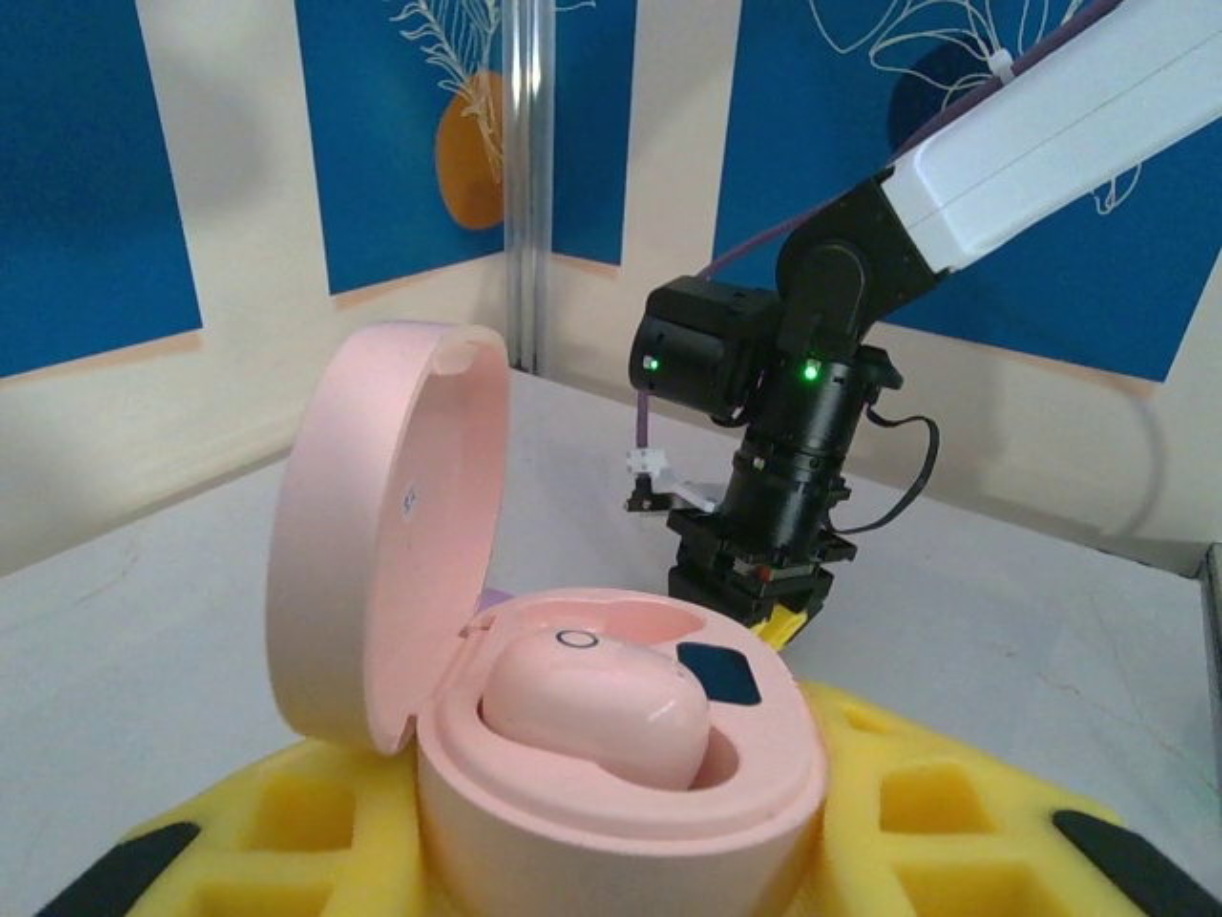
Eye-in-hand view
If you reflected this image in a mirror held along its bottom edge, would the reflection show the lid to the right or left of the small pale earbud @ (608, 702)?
Left.
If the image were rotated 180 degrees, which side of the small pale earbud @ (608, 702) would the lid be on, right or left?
Right.
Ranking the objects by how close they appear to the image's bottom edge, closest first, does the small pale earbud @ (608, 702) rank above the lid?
Yes.
